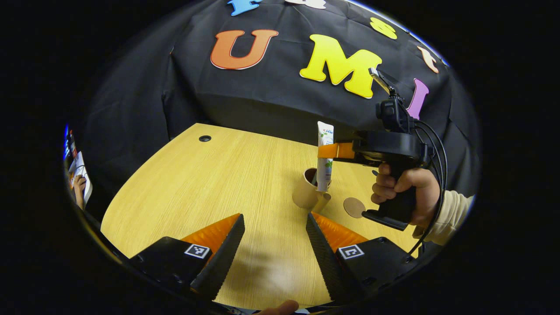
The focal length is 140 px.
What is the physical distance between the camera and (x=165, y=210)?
23.1 centimetres

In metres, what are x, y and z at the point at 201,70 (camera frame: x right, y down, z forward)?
(-0.354, -0.468, 0.430)

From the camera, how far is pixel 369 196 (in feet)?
1.446

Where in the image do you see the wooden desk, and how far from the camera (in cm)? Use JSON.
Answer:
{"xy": [209, 188], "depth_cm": 33.5}

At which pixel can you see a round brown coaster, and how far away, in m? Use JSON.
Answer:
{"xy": [354, 207], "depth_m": 0.380}

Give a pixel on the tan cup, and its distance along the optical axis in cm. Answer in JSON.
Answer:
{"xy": [303, 194], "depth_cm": 33.1}

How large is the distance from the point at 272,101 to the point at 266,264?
2.038 ft

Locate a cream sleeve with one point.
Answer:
(453,217)

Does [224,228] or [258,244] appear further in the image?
[258,244]

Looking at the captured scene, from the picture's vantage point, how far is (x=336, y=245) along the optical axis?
82 mm

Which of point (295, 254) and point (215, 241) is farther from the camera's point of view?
point (295, 254)

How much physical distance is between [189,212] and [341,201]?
0.434 m

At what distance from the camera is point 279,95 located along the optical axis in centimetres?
53.0

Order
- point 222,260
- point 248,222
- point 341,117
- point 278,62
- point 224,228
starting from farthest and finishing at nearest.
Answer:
point 341,117
point 278,62
point 248,222
point 224,228
point 222,260

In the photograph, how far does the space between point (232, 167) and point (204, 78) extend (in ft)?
1.589

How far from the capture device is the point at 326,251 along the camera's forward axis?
7.8 centimetres

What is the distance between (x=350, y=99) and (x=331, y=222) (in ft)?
1.995

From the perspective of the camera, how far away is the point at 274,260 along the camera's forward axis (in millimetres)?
215

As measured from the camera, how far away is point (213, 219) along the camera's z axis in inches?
10.40

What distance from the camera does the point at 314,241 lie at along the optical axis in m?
0.109

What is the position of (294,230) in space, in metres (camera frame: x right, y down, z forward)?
(0.037, 0.186, 0.291)
